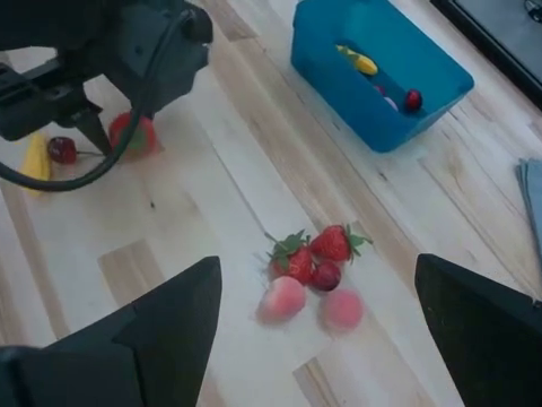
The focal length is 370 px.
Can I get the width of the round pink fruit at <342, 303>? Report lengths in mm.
It's about 32 mm across.
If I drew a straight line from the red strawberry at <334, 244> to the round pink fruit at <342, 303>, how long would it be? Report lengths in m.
My estimate is 0.049 m.
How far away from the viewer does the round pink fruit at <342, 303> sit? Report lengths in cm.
29.3 cm.
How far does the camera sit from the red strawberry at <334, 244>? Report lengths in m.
Roughly 0.311 m.
